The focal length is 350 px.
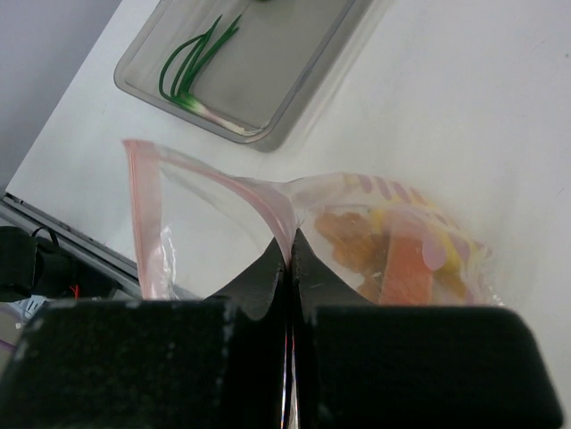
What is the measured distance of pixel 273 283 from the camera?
0.312ft

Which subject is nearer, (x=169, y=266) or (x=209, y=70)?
(x=169, y=266)

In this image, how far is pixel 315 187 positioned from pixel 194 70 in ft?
1.032

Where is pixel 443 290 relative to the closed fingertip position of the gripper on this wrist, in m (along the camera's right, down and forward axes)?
(0.174, 0.066, 0.239)

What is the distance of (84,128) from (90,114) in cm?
2.9

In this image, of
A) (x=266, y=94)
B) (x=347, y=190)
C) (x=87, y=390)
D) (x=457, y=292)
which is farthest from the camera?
(x=266, y=94)

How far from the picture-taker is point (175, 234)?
50.9 cm

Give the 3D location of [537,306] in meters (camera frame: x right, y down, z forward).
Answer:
(0.264, 0.095, 0.368)

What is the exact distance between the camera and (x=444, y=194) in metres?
0.430

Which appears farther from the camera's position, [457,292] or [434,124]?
[434,124]

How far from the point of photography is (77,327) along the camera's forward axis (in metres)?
0.034

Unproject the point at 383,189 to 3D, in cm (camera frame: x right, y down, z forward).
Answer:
(12.0, -3.4, 44.7)

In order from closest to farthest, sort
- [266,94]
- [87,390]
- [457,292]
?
[87,390], [457,292], [266,94]

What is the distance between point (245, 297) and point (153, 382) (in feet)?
0.182

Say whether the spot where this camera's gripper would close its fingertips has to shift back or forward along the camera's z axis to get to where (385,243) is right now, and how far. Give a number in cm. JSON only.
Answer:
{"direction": "forward", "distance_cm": 26.8}

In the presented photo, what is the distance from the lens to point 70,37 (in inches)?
28.00

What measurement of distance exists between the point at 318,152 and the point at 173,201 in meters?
0.227

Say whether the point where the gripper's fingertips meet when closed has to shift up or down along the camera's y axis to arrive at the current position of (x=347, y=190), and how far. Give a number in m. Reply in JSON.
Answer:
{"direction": "up", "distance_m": 0.051}

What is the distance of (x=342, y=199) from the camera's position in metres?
0.453

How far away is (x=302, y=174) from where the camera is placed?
0.493 meters

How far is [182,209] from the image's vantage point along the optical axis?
514mm

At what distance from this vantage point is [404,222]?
42.0 centimetres

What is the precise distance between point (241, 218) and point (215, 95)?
0.229 metres

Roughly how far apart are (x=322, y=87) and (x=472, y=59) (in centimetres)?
20.9

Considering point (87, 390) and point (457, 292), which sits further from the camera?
point (457, 292)

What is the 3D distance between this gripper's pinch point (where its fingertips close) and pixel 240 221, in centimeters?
34.8

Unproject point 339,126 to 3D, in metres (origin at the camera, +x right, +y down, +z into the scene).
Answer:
(0.071, -0.129, 0.499)
